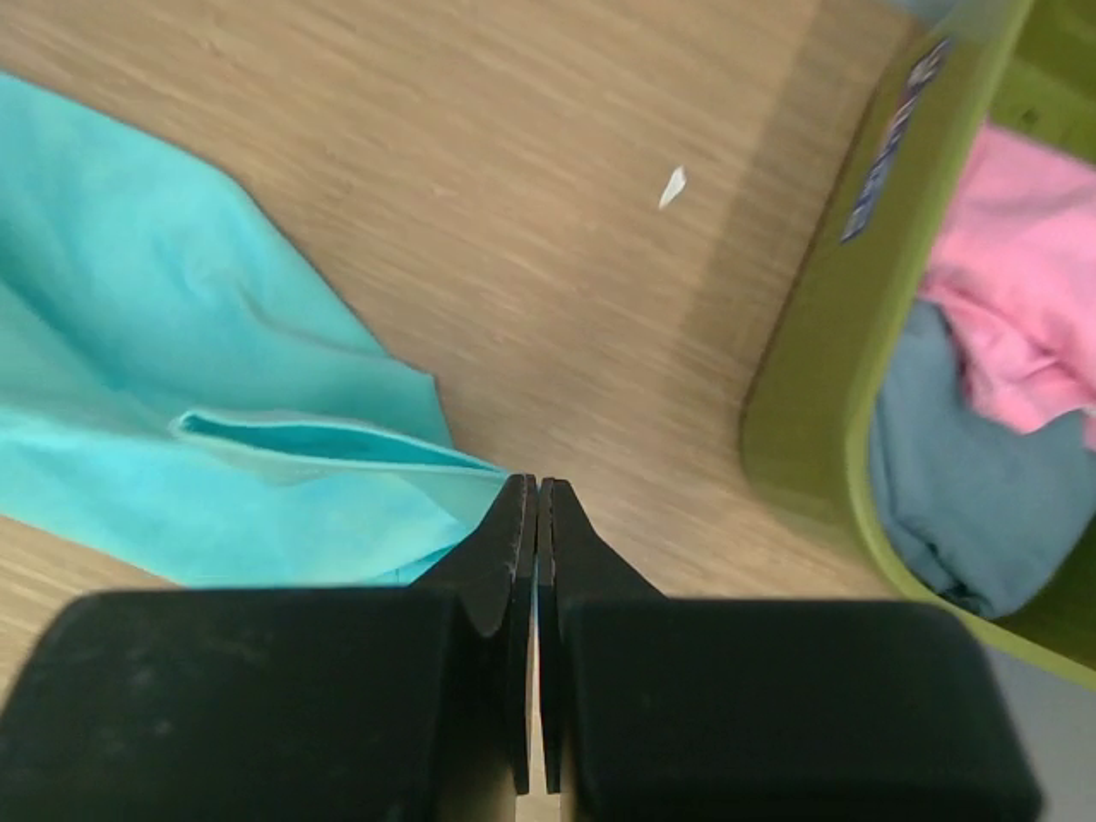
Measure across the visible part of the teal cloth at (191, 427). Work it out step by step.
True size ≈ 20.8 cm
Edge pixels: (137, 564), (272, 226)
Apparent size = √((272 - 137)² + (564 - 226)²) = 364 px
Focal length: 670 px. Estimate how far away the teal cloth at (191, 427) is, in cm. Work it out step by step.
Distance = focal length × true size / apparent size = 670 × 20.8 / 364 = 38.3 cm
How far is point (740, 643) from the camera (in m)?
0.03
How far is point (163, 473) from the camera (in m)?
0.37
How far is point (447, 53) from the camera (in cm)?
41.8
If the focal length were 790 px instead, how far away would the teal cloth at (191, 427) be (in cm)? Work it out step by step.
Distance = focal length × true size / apparent size = 790 × 20.8 / 364 = 45.1 cm
